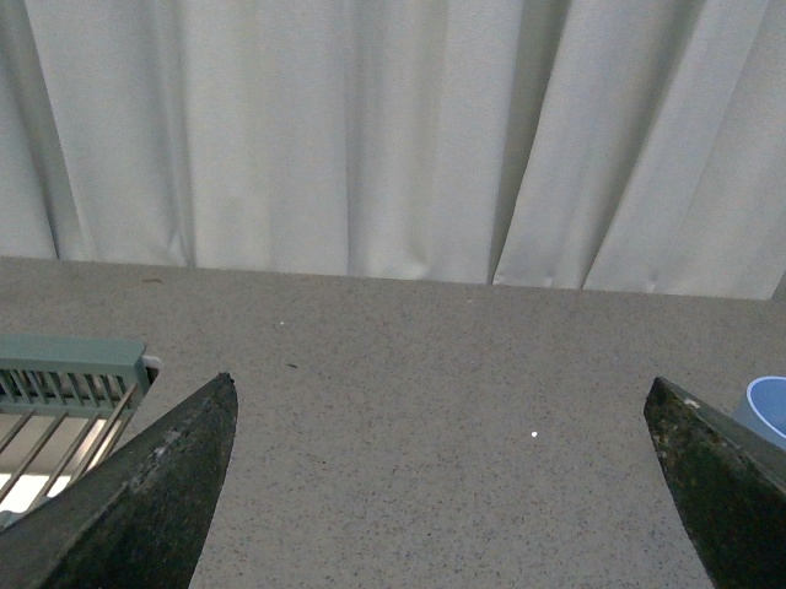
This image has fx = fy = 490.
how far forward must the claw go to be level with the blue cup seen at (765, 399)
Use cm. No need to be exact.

21 centimetres

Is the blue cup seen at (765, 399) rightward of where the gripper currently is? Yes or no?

yes

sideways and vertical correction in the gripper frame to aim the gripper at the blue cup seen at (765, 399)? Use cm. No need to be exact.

right 28 centimetres / down 19 centimetres

